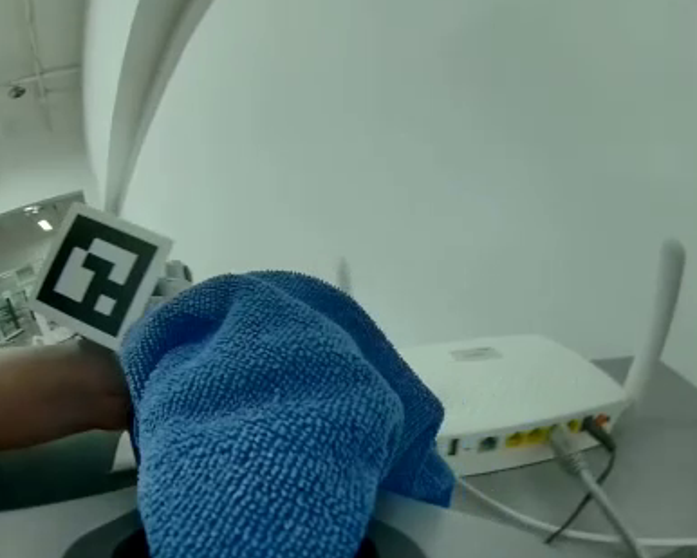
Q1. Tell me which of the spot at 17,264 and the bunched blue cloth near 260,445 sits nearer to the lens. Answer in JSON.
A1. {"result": "bunched blue cloth near 260,445"}

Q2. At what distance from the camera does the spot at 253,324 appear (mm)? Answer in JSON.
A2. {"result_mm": 71}

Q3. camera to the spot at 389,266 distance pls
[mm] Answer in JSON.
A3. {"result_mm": 564}

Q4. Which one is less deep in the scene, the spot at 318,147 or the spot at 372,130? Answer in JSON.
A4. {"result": "spot at 372,130"}

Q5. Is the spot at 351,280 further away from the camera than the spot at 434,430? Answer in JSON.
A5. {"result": true}

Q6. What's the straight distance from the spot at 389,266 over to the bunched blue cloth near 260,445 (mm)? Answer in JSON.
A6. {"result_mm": 526}

